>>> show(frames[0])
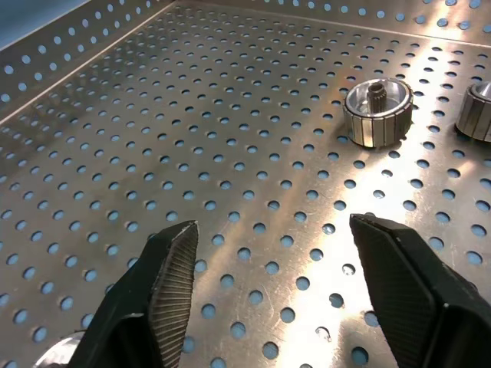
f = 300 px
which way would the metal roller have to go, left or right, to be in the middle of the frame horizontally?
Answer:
left
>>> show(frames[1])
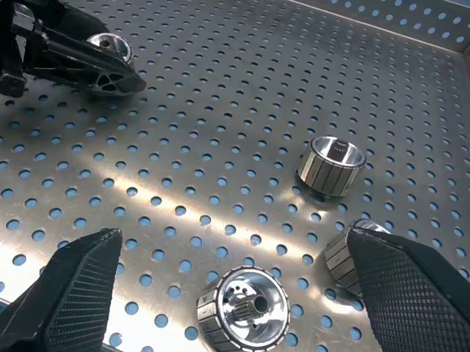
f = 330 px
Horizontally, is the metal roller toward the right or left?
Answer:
right
